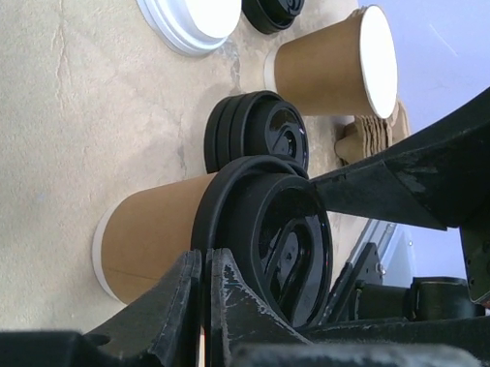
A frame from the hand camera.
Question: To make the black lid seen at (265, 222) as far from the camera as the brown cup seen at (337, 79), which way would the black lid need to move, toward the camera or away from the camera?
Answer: away from the camera

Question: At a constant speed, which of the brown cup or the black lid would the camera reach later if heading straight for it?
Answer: the brown cup

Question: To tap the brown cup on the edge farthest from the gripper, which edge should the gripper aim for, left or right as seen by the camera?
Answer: right

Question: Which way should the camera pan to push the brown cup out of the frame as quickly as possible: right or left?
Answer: left

